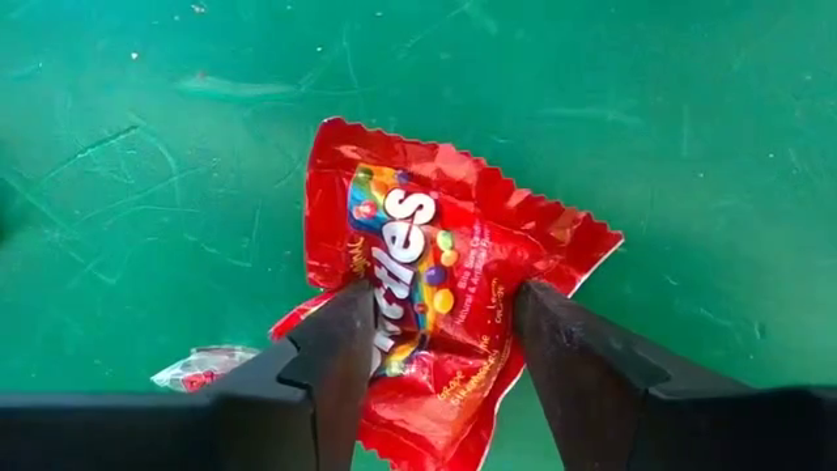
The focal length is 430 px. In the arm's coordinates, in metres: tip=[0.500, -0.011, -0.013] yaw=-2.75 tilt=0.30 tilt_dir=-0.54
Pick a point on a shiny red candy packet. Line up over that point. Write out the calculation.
Shiny red candy packet: at (425, 226)
Going straight down, the gripper lands at: (457, 305)
Offset right in the picture ≈ -0.006 m
Offset up in the picture ≈ 0.022 m
Picture right, in the arm's axes = (cos(yaw), sin(yaw)) = (cos(-2.75), sin(-2.75)) = (-0.924, -0.382)
Picture up, in the arm's axes = (-sin(yaw), cos(yaw)) = (0.382, -0.924)
Move = offset right · picture right + offset up · picture up = -0.006 · (-0.924, -0.382) + 0.022 · (0.382, -0.924) = (0.014, -0.018) m
New position = tip + move = (0.500, -0.011) + (0.014, -0.018) = (0.514, -0.029) m
Distance to move = √(0.014² + (-0.018)²) = 0.023 m
Lined up to begin with (within 0.02 m)? 0.023 ≥ 0.02, so no
